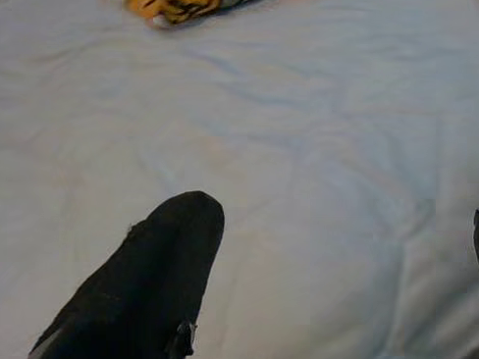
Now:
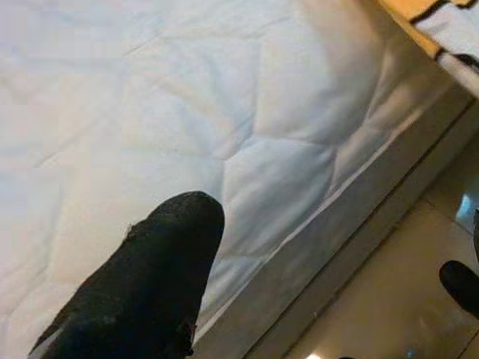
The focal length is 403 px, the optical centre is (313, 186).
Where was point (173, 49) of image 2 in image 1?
[351, 125]
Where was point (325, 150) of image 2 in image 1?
out of view
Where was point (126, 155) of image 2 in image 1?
[302, 229]
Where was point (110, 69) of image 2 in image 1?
[289, 143]
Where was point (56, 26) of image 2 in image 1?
[241, 105]
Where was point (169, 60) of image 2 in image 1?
[347, 136]
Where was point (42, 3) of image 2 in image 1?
[231, 86]
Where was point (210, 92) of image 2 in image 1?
[390, 169]
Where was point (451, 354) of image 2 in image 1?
out of view
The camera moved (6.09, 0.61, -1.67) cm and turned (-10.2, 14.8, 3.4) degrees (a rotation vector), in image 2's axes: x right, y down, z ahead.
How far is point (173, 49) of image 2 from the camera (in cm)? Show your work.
Same point in image 1: (351, 125)
Lens distortion: small
Without the rotation = (351, 125) rotated by (10.2, -14.8, -3.4) degrees = (239, 48)
Shift in x = 239 - 173 = 66 px
Pixels from centre = 239 - 313 = -74 px
Depth = (focal length * move right - pixels from centre * move ahead) / shift = (403 * 6.09 - (-74) * (-1.67)) / 66 = (2454.27 - 123.58) / 66 = 2330.69 / 66 = 35.3 cm
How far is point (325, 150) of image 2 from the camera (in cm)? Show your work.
Same point in image 1: out of view, so can't triangulate
Depth ≈ 36.2 cm
